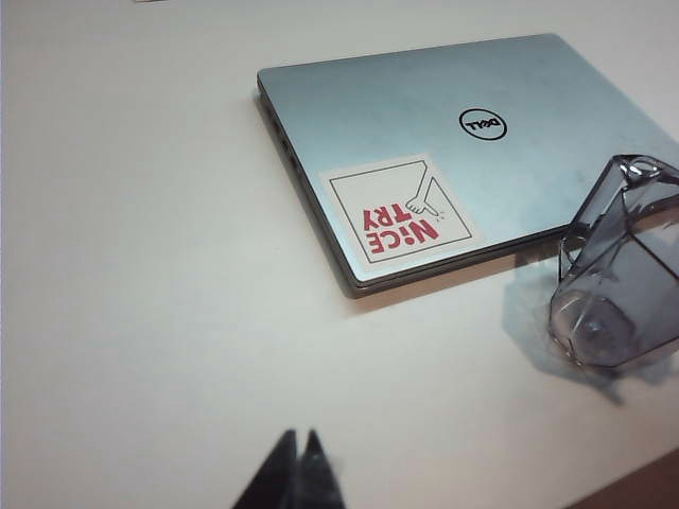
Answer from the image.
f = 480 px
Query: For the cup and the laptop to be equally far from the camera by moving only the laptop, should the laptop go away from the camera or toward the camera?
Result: toward the camera
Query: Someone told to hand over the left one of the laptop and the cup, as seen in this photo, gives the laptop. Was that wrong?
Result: no
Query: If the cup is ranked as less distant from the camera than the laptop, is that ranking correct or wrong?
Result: correct
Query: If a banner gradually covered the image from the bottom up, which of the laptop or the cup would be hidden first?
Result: the cup
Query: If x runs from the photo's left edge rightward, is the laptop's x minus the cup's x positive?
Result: no
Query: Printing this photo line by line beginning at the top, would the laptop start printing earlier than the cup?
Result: yes
